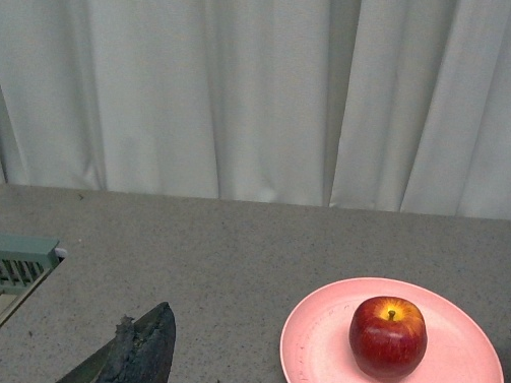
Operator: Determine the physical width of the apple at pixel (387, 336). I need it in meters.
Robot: 0.074
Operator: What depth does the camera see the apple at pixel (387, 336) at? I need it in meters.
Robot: 0.379
